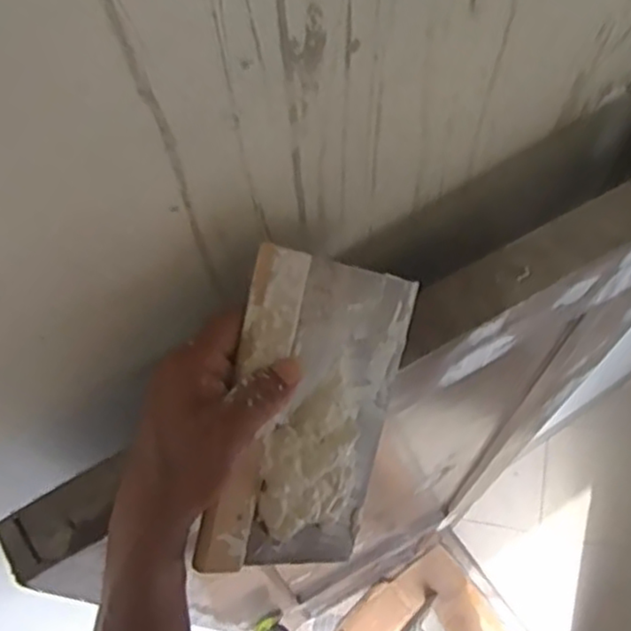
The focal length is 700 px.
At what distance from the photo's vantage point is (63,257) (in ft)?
1.18

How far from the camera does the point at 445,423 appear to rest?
5.147 ft

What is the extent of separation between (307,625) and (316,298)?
2326 mm

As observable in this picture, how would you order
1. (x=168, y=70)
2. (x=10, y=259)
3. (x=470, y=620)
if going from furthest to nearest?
(x=470, y=620) > (x=10, y=259) > (x=168, y=70)

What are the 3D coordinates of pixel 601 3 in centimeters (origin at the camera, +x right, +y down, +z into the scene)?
(18.7, -20.2, 46.3)

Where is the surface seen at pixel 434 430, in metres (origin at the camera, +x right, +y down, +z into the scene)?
(0.276, 0.268, 1.594)

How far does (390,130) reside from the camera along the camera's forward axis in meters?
0.44

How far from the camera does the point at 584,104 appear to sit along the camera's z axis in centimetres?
56.8

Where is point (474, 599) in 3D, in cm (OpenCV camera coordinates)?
(59.5, 106.0, 250.5)

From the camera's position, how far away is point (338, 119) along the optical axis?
39.7 centimetres

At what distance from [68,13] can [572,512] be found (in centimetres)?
276.4

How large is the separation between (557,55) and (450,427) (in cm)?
114.6

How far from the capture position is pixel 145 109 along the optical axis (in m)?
0.32

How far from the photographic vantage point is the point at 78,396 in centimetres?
47.1

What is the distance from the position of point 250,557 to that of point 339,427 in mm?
100

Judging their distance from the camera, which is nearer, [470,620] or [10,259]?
[10,259]

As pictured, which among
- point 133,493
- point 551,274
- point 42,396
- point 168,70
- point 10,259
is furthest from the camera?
point 551,274

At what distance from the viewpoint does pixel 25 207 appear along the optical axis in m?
0.32

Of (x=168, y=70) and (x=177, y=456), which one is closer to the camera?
(x=168, y=70)

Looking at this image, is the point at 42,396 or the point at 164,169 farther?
the point at 42,396

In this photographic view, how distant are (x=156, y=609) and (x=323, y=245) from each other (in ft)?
0.85

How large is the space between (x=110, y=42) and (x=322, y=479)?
26.7cm

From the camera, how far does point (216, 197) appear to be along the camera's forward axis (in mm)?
392
